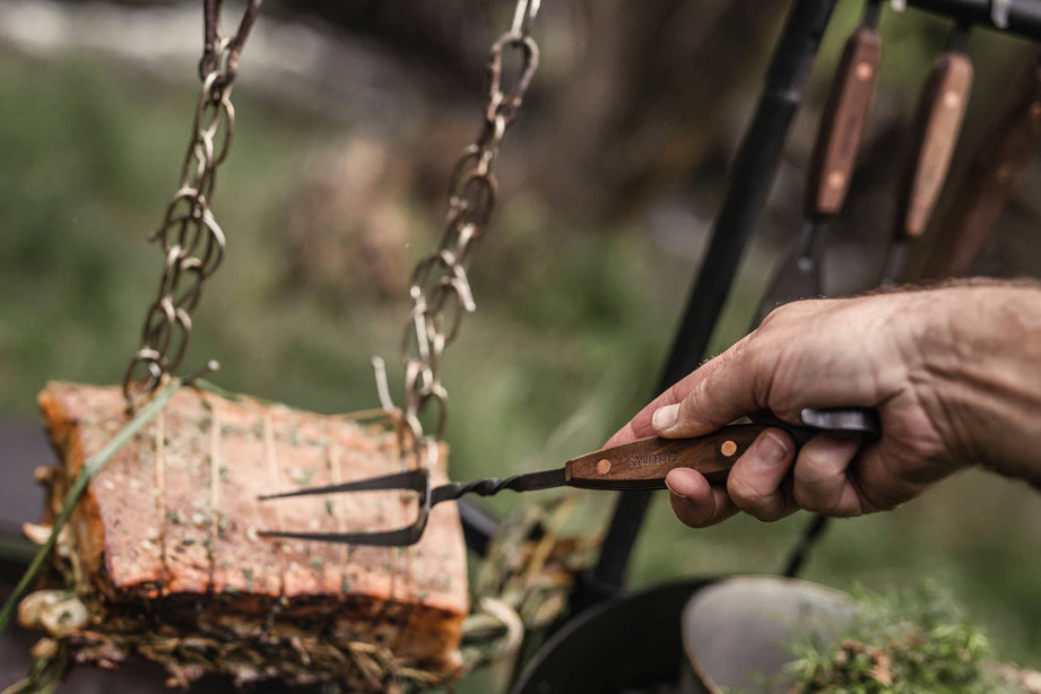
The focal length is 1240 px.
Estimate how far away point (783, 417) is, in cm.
58.0
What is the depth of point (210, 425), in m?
0.838
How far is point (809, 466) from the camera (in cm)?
57.4
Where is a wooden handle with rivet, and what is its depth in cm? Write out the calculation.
Pixel: (705, 450)
Opposite edges: (566, 478), (877, 414)
Size in pixels = √((877 - 566)² + (478 - 414)²) = 318 px
True size ≈ 15.5 cm
Distance = focal length · true size / size in pixels = 1240 · 15.5 / 318 = 60.4 cm
